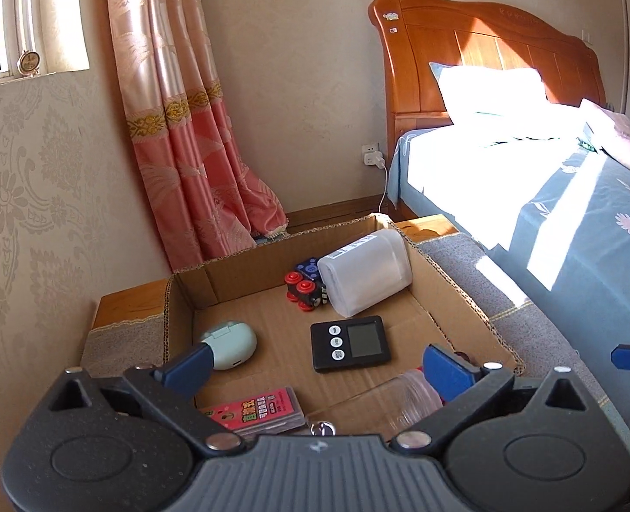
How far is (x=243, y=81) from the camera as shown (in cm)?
116.1

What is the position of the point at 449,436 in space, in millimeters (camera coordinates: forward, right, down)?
(59, 30, 40)

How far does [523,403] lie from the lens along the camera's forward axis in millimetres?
75

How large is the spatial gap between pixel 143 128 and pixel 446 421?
0.82 meters

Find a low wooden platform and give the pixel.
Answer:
(126, 301)

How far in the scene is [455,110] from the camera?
1164 mm

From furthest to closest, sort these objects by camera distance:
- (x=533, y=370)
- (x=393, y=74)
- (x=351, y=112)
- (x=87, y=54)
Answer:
(x=351, y=112), (x=393, y=74), (x=87, y=54), (x=533, y=370)

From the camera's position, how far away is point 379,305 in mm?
339

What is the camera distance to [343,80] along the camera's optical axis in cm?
126.5

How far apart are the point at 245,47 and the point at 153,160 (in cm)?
71.4

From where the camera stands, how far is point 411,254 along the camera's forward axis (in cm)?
32.7

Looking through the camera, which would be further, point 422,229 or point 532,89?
point 532,89

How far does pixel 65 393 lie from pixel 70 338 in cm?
37.5

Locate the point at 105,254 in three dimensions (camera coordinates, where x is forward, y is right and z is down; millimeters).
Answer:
(503, -381, -6)

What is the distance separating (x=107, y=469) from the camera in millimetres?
42

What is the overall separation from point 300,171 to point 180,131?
2.575ft

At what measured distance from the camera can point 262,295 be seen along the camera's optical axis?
37.9 centimetres
